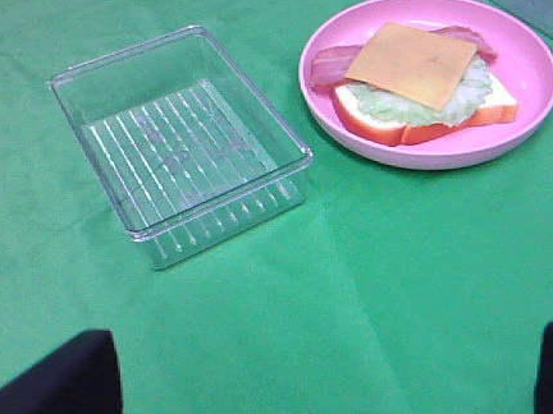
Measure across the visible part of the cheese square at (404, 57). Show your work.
True size ≈ 8.6 cm
Opposite edges: (366, 44), (461, 78)
Apparent size = √((461 − 366)² + (78 − 44)²) = 101 px
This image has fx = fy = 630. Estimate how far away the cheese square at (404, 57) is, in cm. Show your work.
Distance from the camera = focal length × true size / apparent size = 630 × 8.6 / 101 = 53.6 cm
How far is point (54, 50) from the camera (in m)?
0.601
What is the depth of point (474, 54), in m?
0.530
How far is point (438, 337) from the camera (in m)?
0.395
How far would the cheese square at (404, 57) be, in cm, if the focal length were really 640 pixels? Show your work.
Distance from the camera = focal length × true size / apparent size = 640 × 8.6 / 101 = 54.5 cm
